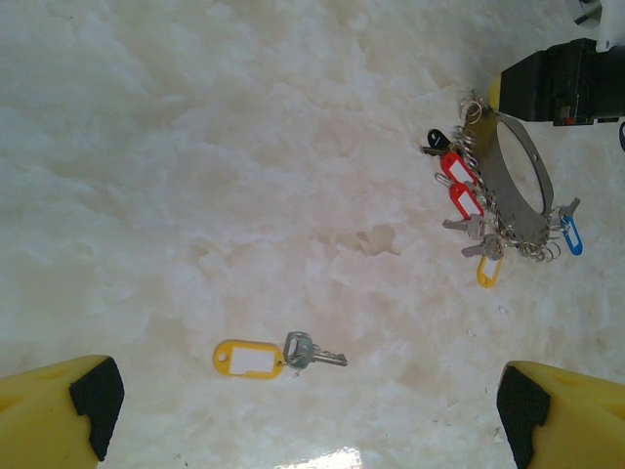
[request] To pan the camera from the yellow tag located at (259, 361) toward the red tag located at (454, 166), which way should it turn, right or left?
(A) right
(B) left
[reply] A
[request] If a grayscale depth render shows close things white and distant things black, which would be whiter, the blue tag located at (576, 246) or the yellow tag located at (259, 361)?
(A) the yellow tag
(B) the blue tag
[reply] A
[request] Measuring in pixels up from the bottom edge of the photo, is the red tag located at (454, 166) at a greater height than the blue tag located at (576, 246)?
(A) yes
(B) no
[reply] A
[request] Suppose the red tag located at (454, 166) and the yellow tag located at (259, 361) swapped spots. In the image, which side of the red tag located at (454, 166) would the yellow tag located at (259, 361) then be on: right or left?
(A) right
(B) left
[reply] A
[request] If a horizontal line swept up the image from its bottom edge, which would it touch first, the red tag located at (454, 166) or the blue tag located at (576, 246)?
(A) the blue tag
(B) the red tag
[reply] A
